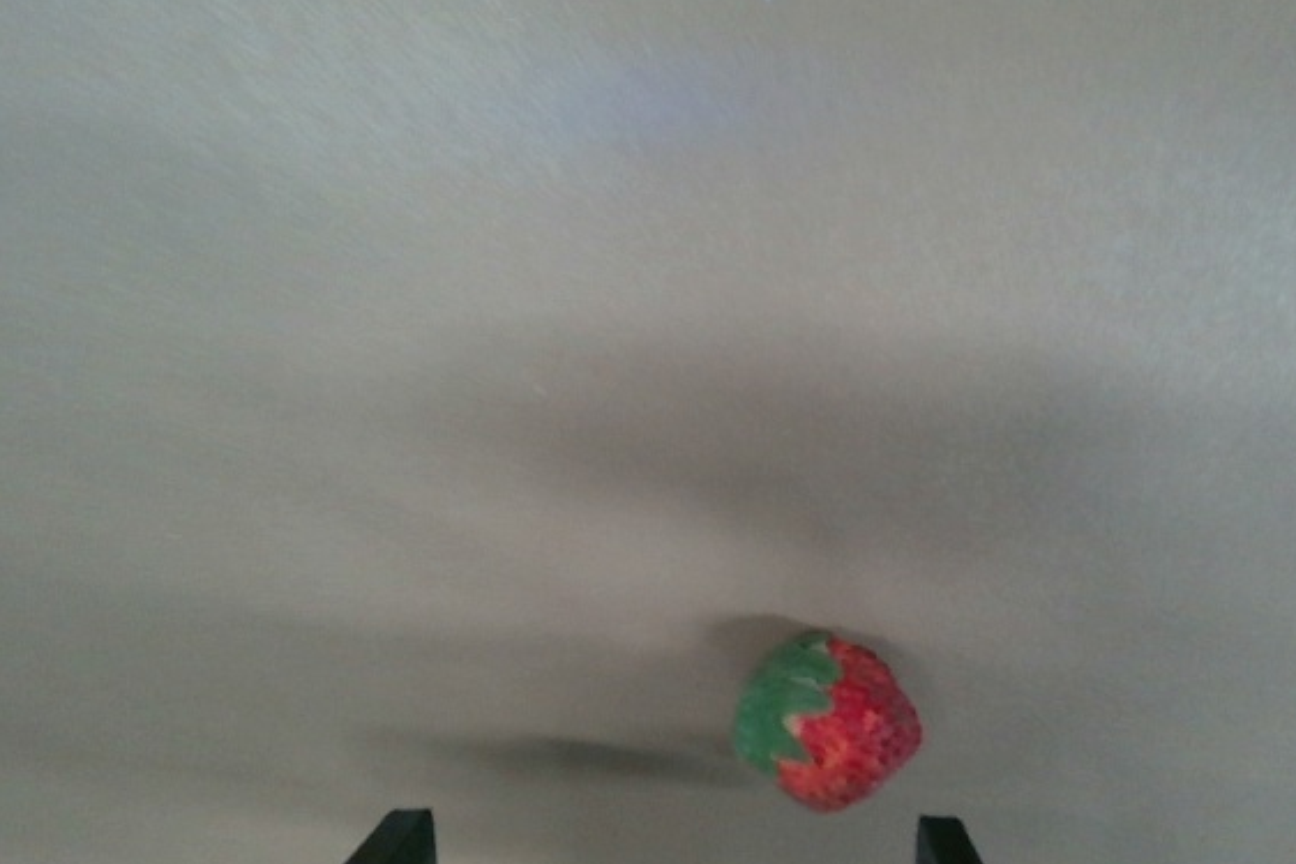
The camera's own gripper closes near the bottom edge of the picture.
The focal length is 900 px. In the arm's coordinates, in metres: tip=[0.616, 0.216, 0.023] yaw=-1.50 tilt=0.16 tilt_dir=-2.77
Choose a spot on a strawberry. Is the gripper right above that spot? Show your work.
Strawberry: at (829, 722)
Spot straight below the gripper: (683, 760)
Error right in the image ≈ 0.028 m
Error up in the image ≈ 0.022 m
Image right, in the arm's axes = (cos(yaw), sin(yaw)) = (cos(-1.50), sin(-1.50)) = (0.071, -0.997)
Image up, in the arm's axes = (-sin(yaw), cos(yaw)) = (0.997, 0.071)
Move = error right * image right + error up * image up = 0.028 * (0.071, -0.997) + 0.022 * (0.997, 0.071) = (0.024, -0.026) m
Target = tip + move = (0.616, 0.216) + (0.024, -0.026) = (0.640, 0.190) m
Distance to move = sqrt(0.024^2 + (-0.026)^2) = 0.035 m
Lined up (within 0.02 m)? 0.035 >= 0.02, so no
